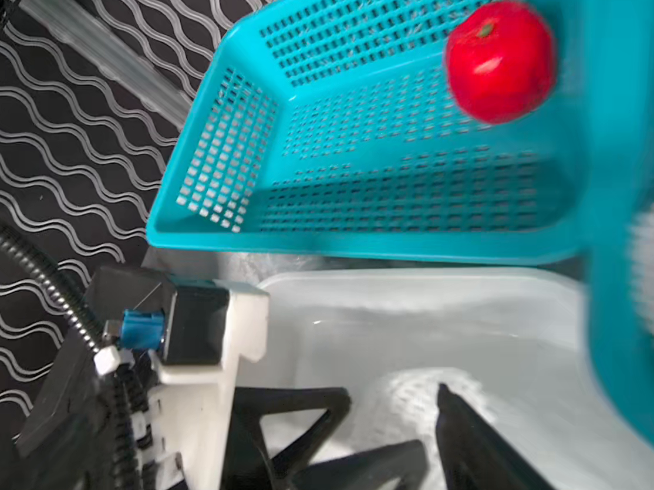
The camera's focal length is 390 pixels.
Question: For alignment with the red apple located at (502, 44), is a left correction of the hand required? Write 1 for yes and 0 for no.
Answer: 0

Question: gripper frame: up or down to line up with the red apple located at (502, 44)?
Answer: up

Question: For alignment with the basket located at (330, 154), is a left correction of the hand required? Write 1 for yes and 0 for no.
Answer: 0

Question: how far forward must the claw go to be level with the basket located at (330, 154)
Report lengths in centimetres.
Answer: 32.7 centimetres

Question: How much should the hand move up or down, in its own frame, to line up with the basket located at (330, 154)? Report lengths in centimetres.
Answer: 6.2 centimetres down

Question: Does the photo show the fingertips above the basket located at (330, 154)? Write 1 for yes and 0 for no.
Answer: 0

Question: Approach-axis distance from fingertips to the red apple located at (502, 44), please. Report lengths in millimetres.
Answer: 216 millimetres

